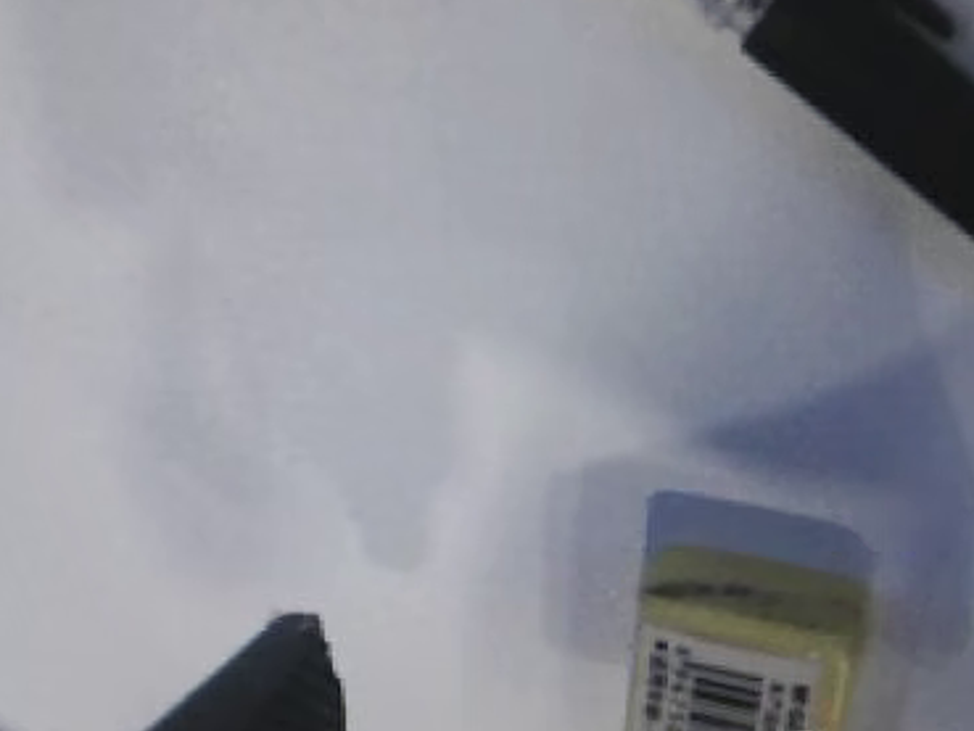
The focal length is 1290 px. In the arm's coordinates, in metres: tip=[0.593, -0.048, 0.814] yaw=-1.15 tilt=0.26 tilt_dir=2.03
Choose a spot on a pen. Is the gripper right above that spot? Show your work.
Pen: at (816, 9)
Where the gripper would land: (671, 609)
Gap right in the image ≈ 0.010 m
Gap up in the image ≈ 0.057 m
Image right, in the arm's axes = (cos(yaw), sin(yaw)) = (cos(-1.15), sin(-1.15)) = (0.408, -0.913)
Image up, in the arm's axes = (-sin(yaw), cos(yaw)) = (0.913, 0.408)
Move = gap right × image right + gap up × image up = 0.010 × (0.408, -0.913) + 0.057 × (0.913, 0.408) = (0.056, 0.014) m
Goal = tip + move = (0.593, -0.048) + (0.056, 0.014) = (0.649, -0.034) m
Length of the move = √(0.056² + 0.014²) = 0.058 m
Lined up (within 0.02 m)? 0.058 ≥ 0.02, so no
